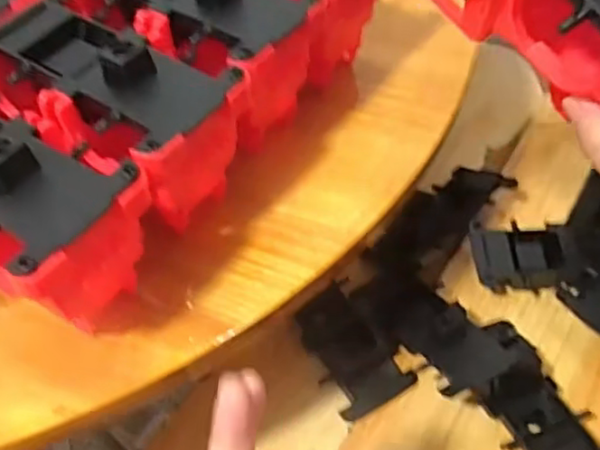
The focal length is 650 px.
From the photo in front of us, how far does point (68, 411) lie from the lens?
1.067 feet

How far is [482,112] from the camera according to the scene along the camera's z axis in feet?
2.386

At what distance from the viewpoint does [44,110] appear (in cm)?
35.0

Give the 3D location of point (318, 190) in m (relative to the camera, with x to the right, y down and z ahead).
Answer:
(0.012, -0.020, 0.432)

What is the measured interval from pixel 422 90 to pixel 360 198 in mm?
113

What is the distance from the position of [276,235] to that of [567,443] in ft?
0.904

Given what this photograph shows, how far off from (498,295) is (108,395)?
0.376m

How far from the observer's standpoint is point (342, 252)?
0.397 metres

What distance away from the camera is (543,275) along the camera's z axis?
0.561m

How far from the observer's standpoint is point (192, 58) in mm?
374

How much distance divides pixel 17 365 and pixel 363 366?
0.874 feet

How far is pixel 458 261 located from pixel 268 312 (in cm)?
29.4

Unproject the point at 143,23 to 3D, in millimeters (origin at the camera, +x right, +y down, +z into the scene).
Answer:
(-90, -112, 392)

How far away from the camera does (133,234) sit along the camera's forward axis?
0.321 meters

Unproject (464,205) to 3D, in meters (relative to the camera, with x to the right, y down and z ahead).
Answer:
(0.157, -0.014, 0.638)

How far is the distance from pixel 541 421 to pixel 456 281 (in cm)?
15.0

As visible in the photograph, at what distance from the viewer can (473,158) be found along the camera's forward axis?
0.686m

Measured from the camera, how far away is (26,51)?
0.378m
